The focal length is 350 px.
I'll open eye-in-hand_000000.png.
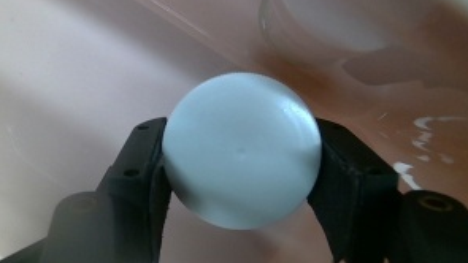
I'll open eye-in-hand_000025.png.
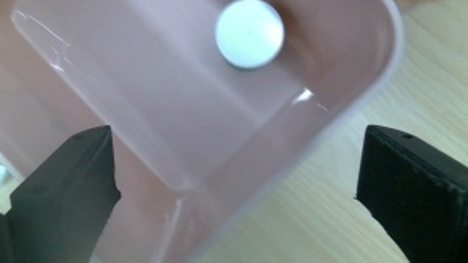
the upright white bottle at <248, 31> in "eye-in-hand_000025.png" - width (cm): 4
